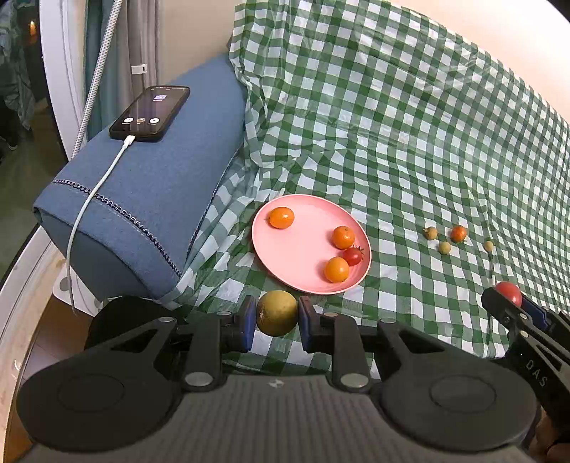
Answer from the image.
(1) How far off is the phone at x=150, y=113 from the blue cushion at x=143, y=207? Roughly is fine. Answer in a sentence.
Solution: The direct distance between the blue cushion at x=143, y=207 and the phone at x=150, y=113 works out to 153 millimetres.
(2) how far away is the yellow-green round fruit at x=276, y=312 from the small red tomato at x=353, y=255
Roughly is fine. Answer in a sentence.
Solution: The 3D distance between the small red tomato at x=353, y=255 and the yellow-green round fruit at x=276, y=312 comes to 306 millimetres.
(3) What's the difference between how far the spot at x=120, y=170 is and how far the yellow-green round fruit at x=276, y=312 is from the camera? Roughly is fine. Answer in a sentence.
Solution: With the yellow-green round fruit at x=276, y=312 set to zero depth, the spot at x=120, y=170 sits at 120 millimetres.
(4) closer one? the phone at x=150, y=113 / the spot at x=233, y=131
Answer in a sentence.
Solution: Of the spot at x=233, y=131 and the phone at x=150, y=113, the one nearer the lens is the phone at x=150, y=113.
